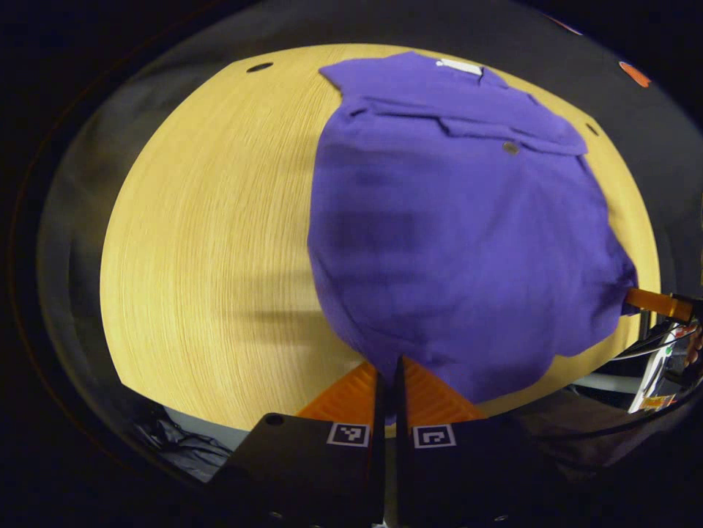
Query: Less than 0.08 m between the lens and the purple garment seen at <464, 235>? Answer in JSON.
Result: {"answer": false}
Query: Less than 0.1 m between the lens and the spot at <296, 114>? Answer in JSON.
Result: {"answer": false}
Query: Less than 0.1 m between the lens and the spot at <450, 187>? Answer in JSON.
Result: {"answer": false}
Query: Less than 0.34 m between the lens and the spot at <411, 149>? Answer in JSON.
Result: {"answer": true}
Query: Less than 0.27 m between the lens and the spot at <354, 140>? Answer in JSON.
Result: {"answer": true}
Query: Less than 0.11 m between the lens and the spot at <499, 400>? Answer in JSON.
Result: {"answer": false}
